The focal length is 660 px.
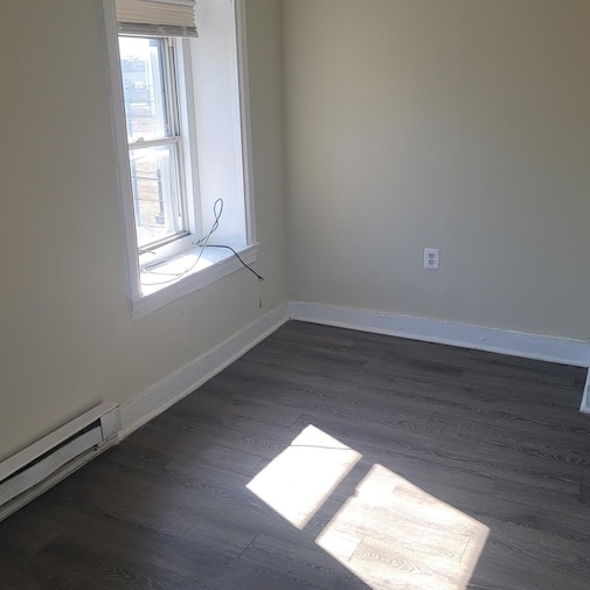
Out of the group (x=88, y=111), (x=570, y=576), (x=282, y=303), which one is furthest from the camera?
(x=282, y=303)

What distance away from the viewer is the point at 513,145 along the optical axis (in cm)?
327

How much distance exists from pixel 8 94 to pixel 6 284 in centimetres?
62

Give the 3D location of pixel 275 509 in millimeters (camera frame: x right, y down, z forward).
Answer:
(-70, 754, 2357)

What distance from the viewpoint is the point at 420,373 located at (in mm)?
3378

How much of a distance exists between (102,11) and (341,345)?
2.11m

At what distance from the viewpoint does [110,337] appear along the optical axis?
8.91ft

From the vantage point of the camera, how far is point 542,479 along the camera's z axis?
2495 millimetres

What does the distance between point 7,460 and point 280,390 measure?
4.28 ft

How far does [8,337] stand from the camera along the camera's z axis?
7.40 ft

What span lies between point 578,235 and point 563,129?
0.53 metres

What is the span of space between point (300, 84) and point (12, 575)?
2.75m

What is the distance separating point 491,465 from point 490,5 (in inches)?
83.8

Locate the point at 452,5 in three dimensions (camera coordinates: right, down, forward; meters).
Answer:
(0.78, -1.43, 3.21)

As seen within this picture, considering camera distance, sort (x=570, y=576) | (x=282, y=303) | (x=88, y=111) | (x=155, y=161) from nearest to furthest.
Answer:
(x=570, y=576) → (x=88, y=111) → (x=155, y=161) → (x=282, y=303)

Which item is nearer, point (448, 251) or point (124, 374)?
point (124, 374)

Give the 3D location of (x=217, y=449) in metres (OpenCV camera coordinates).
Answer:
(-0.31, 0.63, 2.73)

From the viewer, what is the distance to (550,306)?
3427mm

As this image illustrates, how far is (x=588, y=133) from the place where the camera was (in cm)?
311

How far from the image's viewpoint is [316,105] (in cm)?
367

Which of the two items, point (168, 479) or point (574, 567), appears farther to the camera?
point (168, 479)

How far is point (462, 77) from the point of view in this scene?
3290mm
